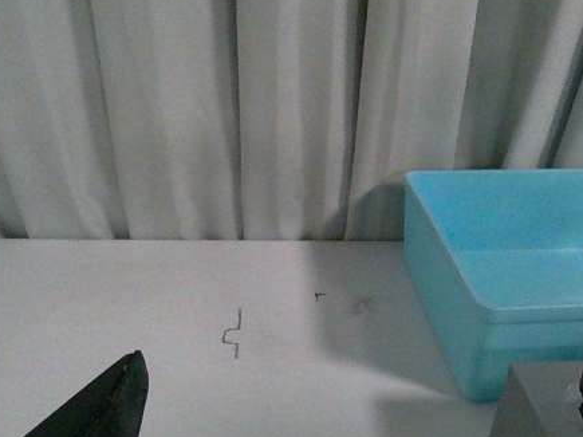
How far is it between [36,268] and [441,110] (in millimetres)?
463

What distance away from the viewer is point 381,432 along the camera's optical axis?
39.7cm

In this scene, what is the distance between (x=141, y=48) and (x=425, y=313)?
1.224ft

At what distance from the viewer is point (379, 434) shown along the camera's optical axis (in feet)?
1.294

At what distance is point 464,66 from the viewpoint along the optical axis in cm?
52.4

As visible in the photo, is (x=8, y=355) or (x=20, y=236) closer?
(x=8, y=355)

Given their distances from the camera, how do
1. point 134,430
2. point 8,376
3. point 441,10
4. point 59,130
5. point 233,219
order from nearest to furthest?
point 134,430, point 8,376, point 441,10, point 59,130, point 233,219

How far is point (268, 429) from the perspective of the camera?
401 mm

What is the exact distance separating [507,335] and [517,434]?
7.2cm

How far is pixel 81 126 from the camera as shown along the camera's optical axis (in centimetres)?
57.0

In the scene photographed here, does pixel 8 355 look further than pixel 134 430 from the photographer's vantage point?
Yes

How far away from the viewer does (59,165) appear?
582mm

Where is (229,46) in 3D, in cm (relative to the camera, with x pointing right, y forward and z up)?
(-6.0, 52.9, 16.6)

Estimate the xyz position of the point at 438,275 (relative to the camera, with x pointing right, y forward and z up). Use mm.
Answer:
(129, 464, -50)

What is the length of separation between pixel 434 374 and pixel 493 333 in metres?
0.091

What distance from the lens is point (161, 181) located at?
1.945 ft

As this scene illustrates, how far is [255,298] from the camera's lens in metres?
0.543

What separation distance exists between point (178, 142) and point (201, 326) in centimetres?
19.5

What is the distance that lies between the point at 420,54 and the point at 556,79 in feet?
0.491

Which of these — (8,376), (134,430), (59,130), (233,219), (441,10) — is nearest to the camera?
(134,430)

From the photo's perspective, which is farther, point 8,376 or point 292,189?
point 292,189

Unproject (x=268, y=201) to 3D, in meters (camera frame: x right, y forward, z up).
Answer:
(-0.026, 0.609, 0.018)

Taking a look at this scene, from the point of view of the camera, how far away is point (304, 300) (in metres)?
0.538
